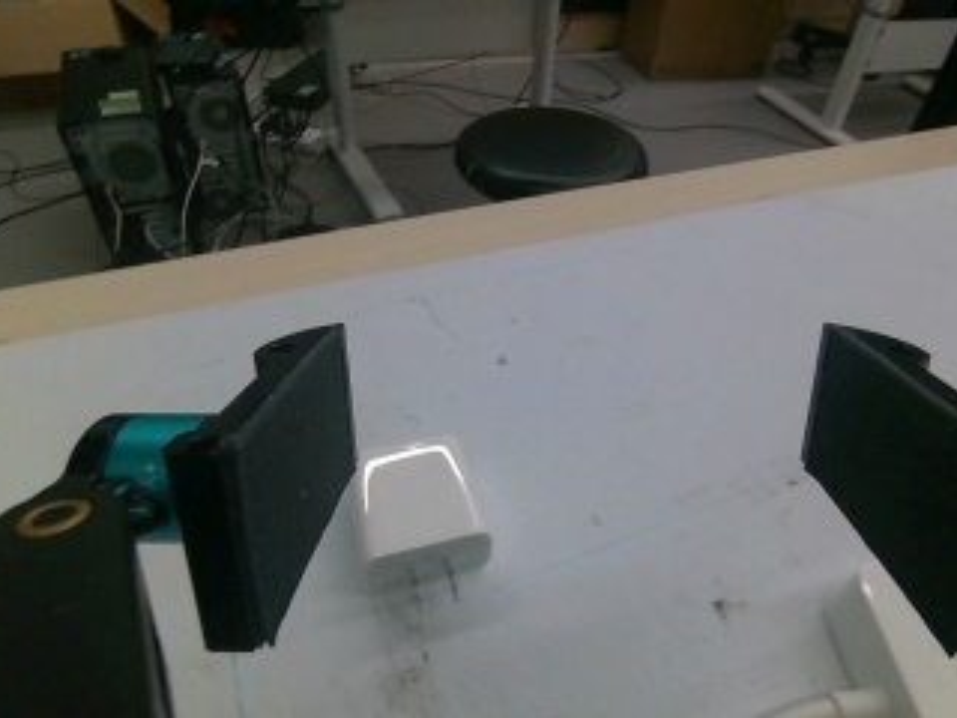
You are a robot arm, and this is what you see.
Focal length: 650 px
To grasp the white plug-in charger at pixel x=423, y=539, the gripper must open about 4.3 centimetres.
